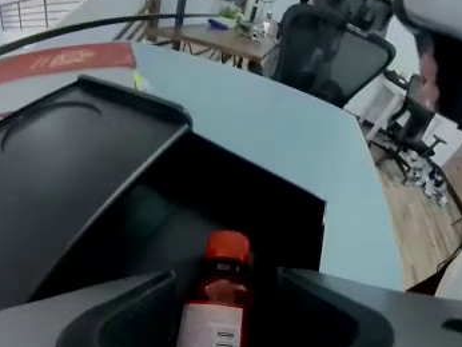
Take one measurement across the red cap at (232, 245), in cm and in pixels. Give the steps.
Real span ~ 2.8 cm
Edges: (207, 243), (250, 248)
Apparent span = sqrt((250 - 207)**2 + (248 - 243)**2) = 43 px
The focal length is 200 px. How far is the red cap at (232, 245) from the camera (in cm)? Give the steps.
Distance from the camera = focal length * real span / apparent span = 200 * 2.8 / 43 = 13.0 cm
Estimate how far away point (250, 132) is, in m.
0.31
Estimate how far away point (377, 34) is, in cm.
58.7
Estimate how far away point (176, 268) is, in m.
0.15
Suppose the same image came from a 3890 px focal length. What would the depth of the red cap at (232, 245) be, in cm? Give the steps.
Distance from the camera = focal length * real span / apparent span = 3890 * 2.8 / 43 = 253.3 cm
